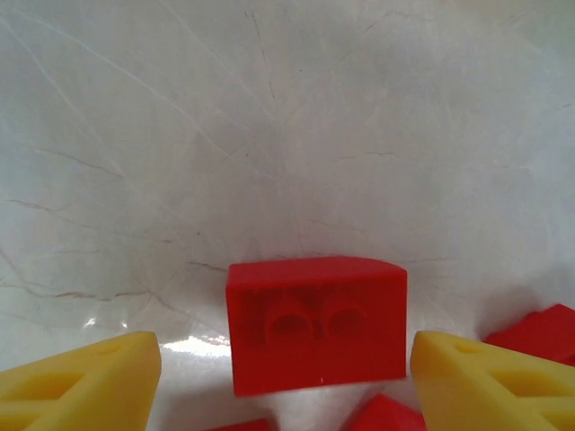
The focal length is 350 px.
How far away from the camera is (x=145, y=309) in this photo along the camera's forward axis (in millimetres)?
111

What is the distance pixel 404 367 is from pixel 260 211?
0.198 feet

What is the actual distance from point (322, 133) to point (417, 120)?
3.1cm

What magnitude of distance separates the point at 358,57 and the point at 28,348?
0.14 m

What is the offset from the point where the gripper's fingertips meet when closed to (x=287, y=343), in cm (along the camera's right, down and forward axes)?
(0.1, -0.3, -0.4)

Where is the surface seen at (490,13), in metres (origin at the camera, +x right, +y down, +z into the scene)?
(0.064, -0.063, 0.108)

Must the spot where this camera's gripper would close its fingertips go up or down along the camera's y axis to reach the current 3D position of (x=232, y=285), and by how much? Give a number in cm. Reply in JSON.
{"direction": "up", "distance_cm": 1.8}

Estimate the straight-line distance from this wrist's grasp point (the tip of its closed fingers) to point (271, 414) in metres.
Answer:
0.04

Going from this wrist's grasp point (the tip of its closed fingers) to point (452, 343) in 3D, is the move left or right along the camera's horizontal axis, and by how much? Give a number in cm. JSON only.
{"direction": "right", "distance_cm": 3.8}

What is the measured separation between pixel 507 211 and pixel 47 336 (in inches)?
6.11

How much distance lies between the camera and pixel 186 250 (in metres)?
0.11

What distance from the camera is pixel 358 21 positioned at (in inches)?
4.09

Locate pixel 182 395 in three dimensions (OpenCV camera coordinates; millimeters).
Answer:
(-33, 60, 117)

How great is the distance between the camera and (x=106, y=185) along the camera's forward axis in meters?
0.10

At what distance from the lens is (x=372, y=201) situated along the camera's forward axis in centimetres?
11.3

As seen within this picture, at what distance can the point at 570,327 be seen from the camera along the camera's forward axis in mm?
110

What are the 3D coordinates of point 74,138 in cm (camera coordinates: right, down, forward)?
(-6.0, -2.3, 10.1)

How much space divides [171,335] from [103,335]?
0.02 m

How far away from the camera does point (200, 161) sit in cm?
10.6

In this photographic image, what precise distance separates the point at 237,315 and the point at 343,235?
1.76 inches

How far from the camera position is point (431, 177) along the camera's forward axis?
114 millimetres

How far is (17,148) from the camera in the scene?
0.10 meters

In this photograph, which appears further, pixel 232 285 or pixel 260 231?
pixel 260 231

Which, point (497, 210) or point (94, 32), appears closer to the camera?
point (94, 32)
